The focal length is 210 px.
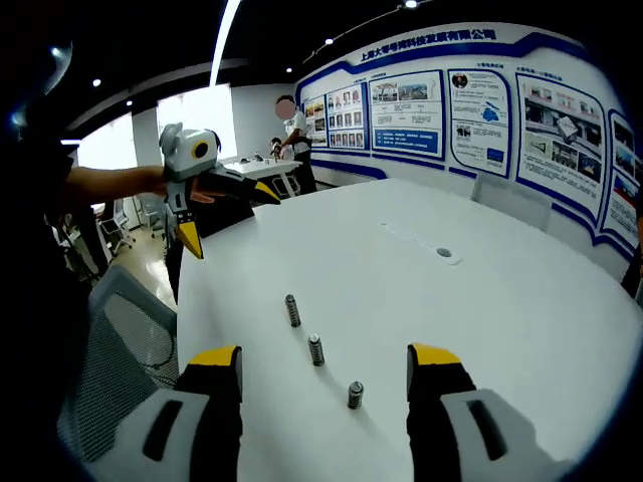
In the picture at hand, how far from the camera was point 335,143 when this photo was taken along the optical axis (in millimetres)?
3501

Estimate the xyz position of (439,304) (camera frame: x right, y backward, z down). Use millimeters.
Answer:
(201, -326, 99)

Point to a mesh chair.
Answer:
(126, 342)

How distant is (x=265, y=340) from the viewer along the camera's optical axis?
29.4cm

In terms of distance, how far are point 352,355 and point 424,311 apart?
147mm

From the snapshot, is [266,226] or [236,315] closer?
[236,315]

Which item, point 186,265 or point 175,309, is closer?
point 186,265

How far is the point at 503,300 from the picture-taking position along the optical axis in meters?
0.300

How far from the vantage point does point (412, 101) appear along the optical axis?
6.163ft

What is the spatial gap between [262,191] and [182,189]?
0.124m

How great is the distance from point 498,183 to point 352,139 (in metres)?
2.820

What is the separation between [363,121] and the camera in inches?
106.35

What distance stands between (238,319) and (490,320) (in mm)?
442

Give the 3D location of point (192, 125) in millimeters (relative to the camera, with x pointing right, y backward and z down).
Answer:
(-2769, -3220, -2578)

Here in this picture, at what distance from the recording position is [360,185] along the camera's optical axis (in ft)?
3.574

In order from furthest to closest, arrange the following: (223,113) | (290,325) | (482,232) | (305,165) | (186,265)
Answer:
(223,113) > (305,165) > (482,232) > (186,265) > (290,325)

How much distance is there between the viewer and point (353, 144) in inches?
122.41

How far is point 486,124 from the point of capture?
1.279 metres
